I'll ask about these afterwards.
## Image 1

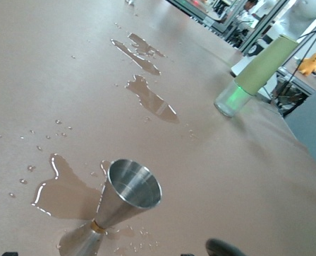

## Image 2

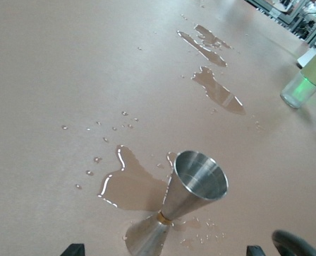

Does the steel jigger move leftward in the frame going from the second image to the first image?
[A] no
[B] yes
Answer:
B
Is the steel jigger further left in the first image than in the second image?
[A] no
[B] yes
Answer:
B
